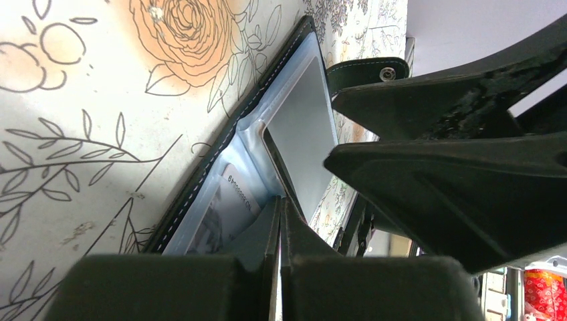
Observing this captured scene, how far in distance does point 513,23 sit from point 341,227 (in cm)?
40.4

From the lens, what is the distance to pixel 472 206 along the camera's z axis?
11.3cm

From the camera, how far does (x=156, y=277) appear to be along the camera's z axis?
31mm

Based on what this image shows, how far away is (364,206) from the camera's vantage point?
321mm

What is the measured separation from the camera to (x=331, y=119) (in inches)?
7.01

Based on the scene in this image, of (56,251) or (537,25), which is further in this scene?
(537,25)

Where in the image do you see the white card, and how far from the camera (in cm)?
[230,201], 11.1 cm

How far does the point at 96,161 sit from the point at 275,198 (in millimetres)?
77

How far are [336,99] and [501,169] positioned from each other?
0.288 feet

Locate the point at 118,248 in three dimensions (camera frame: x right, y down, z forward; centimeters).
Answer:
(-4.7, 2.4, 8.0)

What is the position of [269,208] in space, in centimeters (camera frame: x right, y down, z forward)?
(-0.6, 1.8, 11.9)

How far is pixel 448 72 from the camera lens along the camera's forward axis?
0.146m

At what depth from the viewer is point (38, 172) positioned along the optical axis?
0.061 m

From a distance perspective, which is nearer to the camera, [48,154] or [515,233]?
[48,154]

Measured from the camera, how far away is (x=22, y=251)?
61 millimetres

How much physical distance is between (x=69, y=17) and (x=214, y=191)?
63 mm

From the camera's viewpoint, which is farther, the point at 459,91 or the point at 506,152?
the point at 459,91

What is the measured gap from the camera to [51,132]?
0.061 meters
